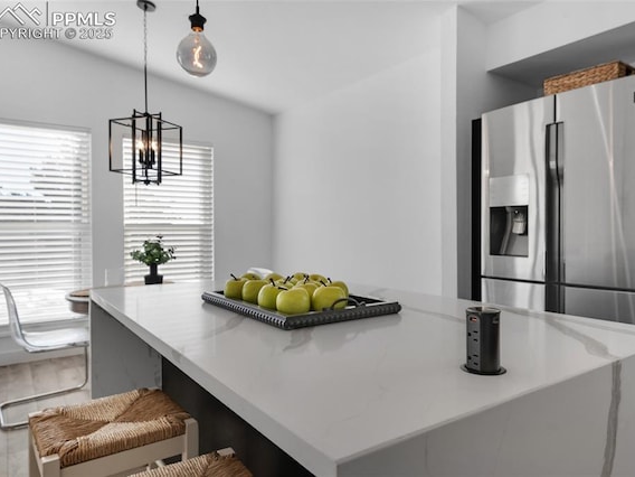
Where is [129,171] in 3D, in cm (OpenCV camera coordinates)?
(-138, -49, 353)

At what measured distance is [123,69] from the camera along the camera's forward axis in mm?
4876

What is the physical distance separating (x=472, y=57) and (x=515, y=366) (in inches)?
109

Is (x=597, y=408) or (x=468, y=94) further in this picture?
(x=468, y=94)

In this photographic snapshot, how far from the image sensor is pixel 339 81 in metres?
4.40

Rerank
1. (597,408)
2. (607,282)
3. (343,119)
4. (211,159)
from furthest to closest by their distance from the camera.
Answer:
(211,159) → (343,119) → (607,282) → (597,408)

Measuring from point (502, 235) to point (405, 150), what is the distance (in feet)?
4.22

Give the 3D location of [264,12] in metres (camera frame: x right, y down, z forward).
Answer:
(-0.38, -1.62, 3.43)

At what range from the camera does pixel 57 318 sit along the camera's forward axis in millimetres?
4588

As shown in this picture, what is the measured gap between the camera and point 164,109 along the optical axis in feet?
16.8

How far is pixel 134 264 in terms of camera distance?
4.97m

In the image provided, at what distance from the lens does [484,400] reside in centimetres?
73

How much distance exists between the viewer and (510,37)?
3094 millimetres

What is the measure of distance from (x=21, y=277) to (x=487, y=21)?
14.6 ft

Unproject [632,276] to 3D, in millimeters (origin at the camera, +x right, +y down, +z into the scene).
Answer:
(1498, 178, 2215)

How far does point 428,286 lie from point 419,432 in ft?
10.2

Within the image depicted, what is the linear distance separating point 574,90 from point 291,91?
2.99m

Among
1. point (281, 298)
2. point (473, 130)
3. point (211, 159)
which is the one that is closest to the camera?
point (281, 298)

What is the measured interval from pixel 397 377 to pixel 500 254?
221cm

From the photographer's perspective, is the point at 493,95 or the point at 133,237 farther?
the point at 133,237

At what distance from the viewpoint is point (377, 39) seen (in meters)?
3.54

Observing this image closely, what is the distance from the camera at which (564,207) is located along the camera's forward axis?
2.50 metres

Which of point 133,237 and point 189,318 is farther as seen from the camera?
point 133,237
